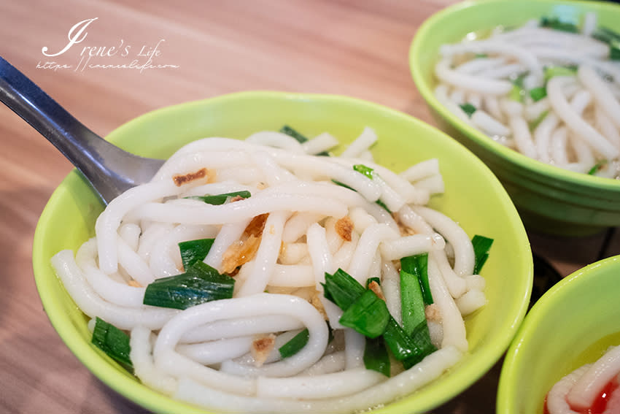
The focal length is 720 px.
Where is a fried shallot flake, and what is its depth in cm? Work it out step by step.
Position in the image: (244, 245)
Opposite edges: (224, 272), (268, 214)
Apparent size = √((268 - 224)² + (272 - 214)²) = 73 px
Physical size ≈ 2.2 cm
Distance = focal length × physical size / apparent size = 720 × 2.2 / 73 = 21.7 cm
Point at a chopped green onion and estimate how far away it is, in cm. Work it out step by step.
Position in the image: (190, 288)
Opposite edges: (144, 296), (234, 280)
Apparent size = √((234 - 144)² + (296 - 280)²) = 91 px
Physical size ≈ 2.5 cm
Distance = focal length × physical size / apparent size = 720 × 2.5 / 91 = 19.8 cm
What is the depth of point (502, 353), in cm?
18.7
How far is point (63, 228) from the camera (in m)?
0.217
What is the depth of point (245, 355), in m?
0.203
